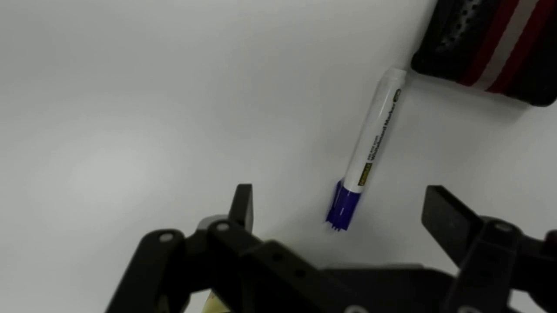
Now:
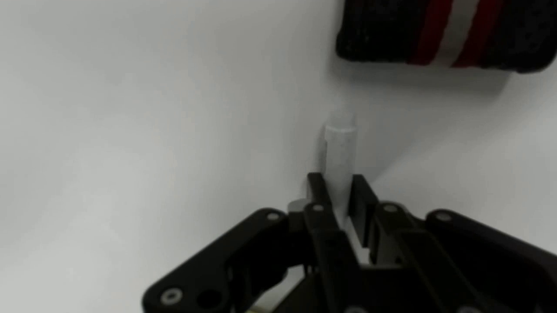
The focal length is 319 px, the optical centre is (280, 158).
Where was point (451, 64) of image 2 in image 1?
[486, 89]
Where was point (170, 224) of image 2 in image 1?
[256, 163]
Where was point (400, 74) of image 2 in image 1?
[450, 89]
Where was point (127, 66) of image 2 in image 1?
[269, 44]
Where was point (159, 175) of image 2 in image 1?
[261, 124]
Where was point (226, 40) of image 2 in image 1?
[339, 41]
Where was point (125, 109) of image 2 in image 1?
[256, 72]
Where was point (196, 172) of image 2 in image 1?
[288, 128]
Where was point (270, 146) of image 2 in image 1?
[346, 121]
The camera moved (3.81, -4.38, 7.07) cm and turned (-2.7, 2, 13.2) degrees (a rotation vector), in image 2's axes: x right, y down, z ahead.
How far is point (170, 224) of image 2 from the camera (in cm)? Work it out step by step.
Match in image 1: (256, 163)
Lens distortion: small
Without the rotation = (256, 163) rotated by (2.7, -2, -13.2) degrees = (245, 155)
Disparity in x = 245 - 170 = 75 px
Pixels from centre = 245 - 280 = -35 px
Depth = (focal length × move right - pixels from centre × move ahead) / disparity = (319 × 3.81 - (-35) × 7.07) / 75 = (1215.39 - (-247.45)) / 75 = 1462.84 / 75 = 19.5 cm
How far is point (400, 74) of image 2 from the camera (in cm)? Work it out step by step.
Match in image 1: (450, 89)
Lens distortion: small
Without the rotation = (450, 89) rotated by (2.7, -2, -13.2) degrees = (417, 39)
Disparity in y = 39 - 74 = -35 px
Pixels from centre = 39 - 158 = -119 px
Depth = (focal length × move down - pixels from centre × move ahead) / disparity = (319 × (-4.38) - (-119) × 7.07) / (-35) = (-1397.22 - (-841.33)) / (-35) = -555.89 / (-35) = 15.9 cm
